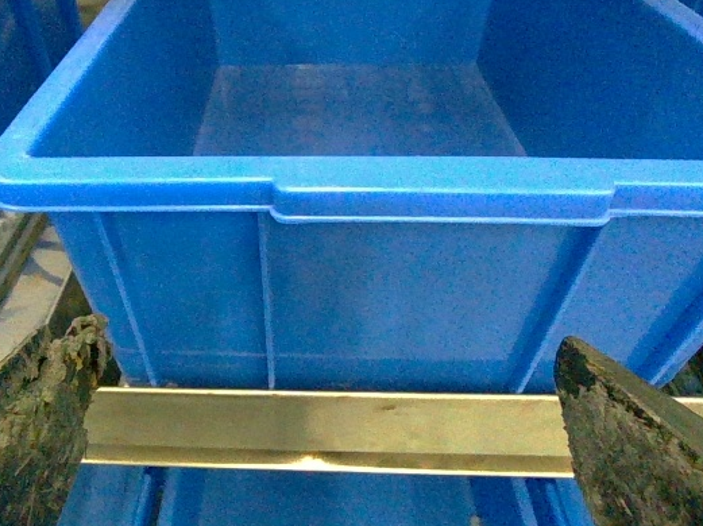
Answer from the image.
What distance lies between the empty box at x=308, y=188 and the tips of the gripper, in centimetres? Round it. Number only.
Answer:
9
